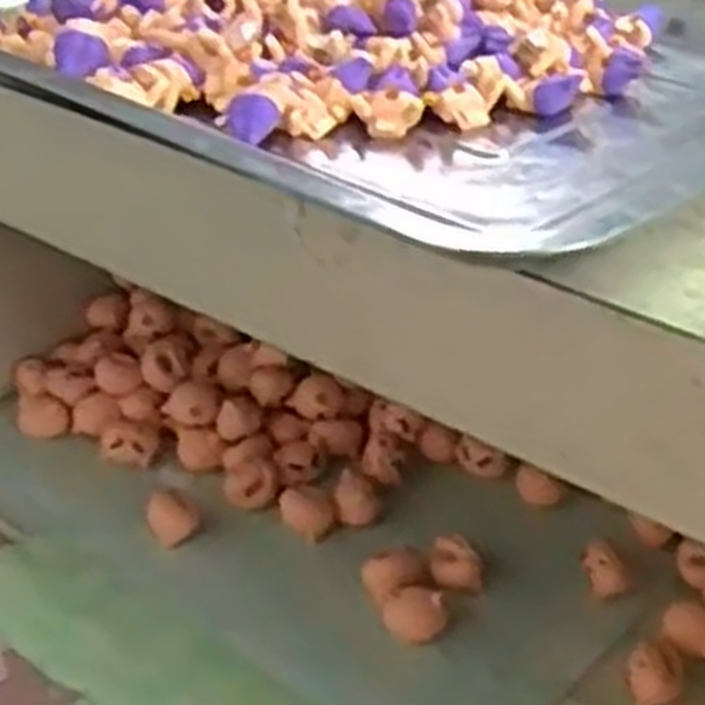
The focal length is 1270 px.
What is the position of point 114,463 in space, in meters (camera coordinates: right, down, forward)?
(-0.132, 0.060, 0.763)

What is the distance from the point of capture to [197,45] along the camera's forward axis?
51.7 centimetres

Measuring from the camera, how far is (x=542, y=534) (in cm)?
68.0

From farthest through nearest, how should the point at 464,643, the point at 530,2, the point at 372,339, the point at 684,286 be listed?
1. the point at 464,643
2. the point at 530,2
3. the point at 372,339
4. the point at 684,286

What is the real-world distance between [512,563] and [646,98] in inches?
11.00

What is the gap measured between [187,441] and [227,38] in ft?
1.014

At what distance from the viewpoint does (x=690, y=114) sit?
1.553 ft

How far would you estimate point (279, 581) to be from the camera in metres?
0.675

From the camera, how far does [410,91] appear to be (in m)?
0.478

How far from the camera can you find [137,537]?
71.1 centimetres

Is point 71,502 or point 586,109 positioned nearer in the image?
point 586,109

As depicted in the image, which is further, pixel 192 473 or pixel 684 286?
pixel 192 473

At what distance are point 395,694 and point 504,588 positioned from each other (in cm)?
8.7

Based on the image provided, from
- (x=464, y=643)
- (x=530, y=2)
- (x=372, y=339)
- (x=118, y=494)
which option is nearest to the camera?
(x=372, y=339)

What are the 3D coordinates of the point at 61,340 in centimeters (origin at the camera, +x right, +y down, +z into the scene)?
(-18.3, -1.0, 85.3)

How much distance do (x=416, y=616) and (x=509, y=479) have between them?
11.8 centimetres

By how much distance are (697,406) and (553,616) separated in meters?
0.305

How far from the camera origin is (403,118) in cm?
47.3

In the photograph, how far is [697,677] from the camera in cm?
58.6

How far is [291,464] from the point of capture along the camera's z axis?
73.8cm

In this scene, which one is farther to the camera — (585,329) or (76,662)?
(76,662)

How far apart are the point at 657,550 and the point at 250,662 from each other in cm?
20.8

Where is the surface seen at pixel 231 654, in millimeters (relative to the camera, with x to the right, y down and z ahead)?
(-54, 141, 641)
